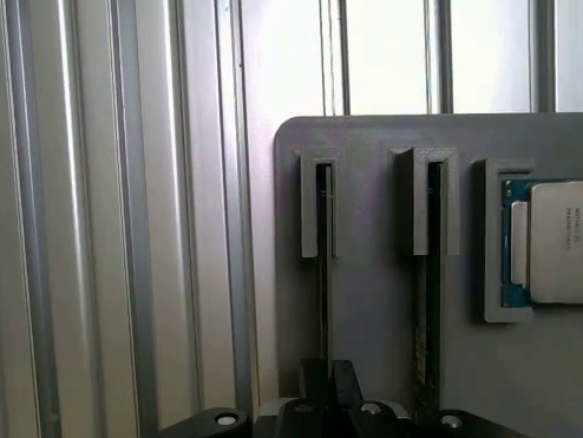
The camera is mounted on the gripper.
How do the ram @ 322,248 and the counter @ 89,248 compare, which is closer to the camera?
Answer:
the ram
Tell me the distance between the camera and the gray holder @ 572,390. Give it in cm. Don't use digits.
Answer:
seventeen centimetres
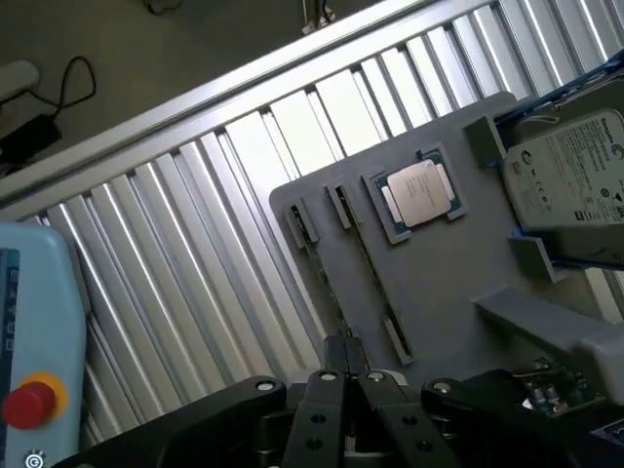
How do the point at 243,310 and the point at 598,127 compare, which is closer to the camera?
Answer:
the point at 598,127
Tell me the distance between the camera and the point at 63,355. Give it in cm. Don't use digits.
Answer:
twenty-eight centimetres
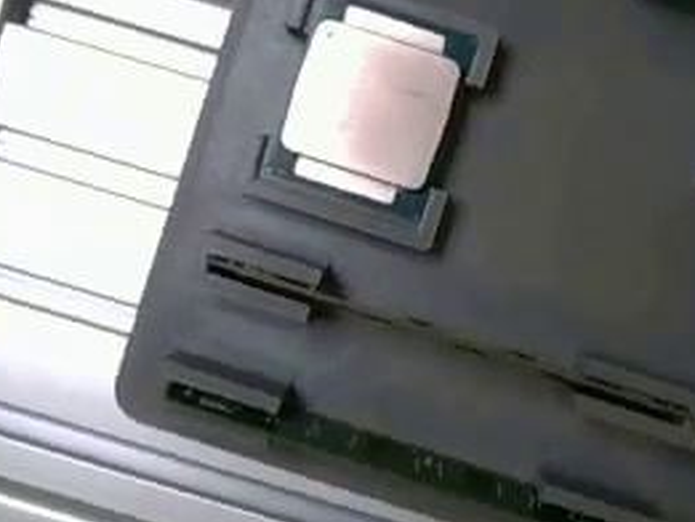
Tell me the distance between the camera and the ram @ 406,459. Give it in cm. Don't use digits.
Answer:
thirty centimetres
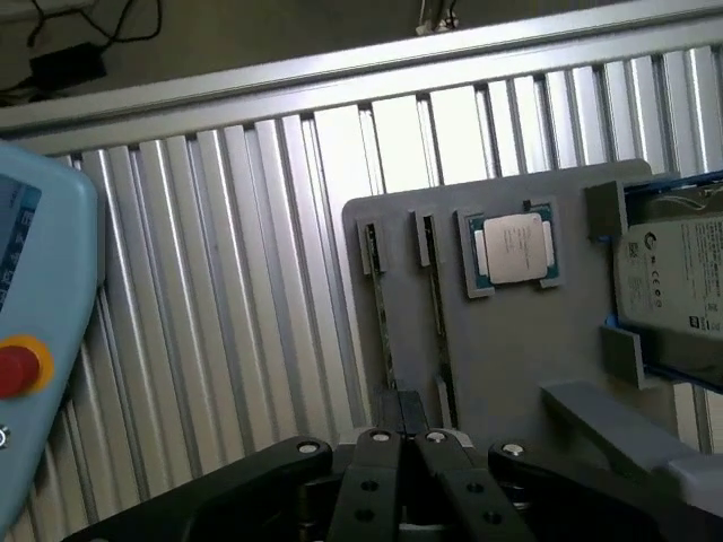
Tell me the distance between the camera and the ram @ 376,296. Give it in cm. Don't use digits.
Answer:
twenty-eight centimetres
